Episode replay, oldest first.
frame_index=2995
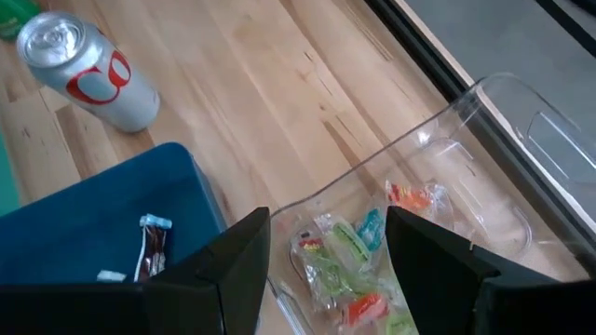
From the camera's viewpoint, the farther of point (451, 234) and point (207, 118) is point (207, 118).
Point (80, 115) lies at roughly 357 millimetres from the camera.
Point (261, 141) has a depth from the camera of 344 millimetres.
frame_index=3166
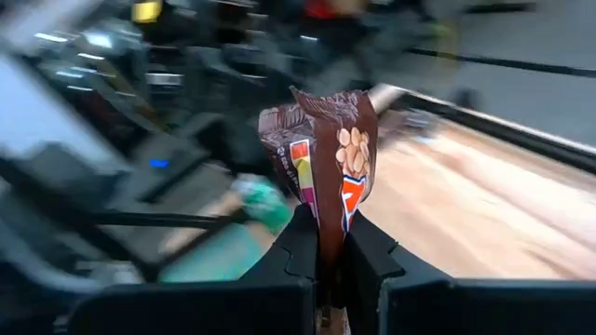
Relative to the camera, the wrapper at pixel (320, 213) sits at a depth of 86 millimetres.
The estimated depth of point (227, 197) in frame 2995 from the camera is 327 millimetres.
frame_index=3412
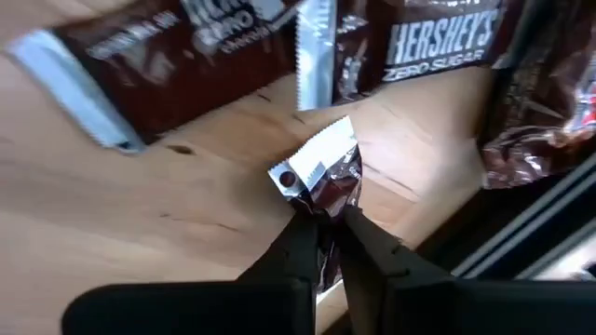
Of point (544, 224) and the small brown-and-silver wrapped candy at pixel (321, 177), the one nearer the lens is the small brown-and-silver wrapped candy at pixel (321, 177).
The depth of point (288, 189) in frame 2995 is 328 millimetres.
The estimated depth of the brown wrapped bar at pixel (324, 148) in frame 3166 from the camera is 87 millimetres.
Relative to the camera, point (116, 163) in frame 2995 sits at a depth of 340 millimetres.
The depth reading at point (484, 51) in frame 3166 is 2364 millimetres.
